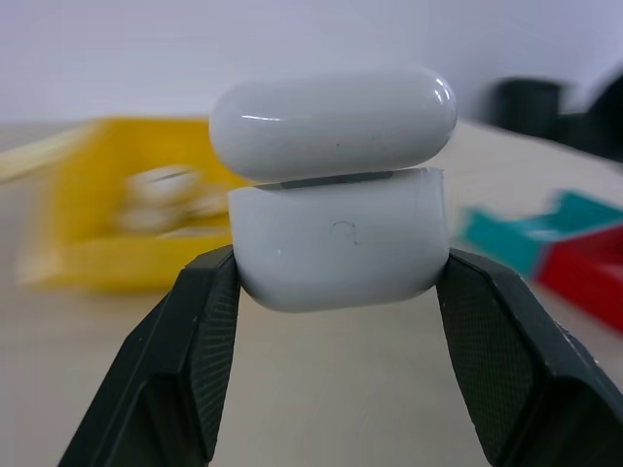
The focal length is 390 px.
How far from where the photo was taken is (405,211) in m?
0.084

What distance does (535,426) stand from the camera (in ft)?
0.198

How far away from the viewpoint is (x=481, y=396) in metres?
0.072

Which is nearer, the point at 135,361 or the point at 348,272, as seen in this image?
the point at 135,361

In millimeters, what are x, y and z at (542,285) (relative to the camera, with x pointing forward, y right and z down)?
(300, 184, 39)

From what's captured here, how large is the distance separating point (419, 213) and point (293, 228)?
0.090 feet

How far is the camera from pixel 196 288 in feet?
0.243

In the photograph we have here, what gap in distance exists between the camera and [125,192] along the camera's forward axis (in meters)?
0.323

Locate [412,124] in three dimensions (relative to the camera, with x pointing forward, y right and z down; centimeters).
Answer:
(7.7, 2.1, -2.2)

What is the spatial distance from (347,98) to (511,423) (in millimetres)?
65

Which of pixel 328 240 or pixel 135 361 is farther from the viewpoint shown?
pixel 328 240

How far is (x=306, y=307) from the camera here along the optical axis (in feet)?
0.289

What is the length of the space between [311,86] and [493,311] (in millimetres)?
55

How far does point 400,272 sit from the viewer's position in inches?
3.36

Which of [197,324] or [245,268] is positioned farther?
[245,268]

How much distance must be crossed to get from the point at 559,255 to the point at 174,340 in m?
0.305

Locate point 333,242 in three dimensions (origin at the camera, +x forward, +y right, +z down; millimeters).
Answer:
(84, 5, 2)

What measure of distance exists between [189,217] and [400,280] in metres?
0.270

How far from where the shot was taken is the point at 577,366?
5.8 cm

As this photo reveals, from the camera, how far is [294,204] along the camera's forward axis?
8.3 centimetres
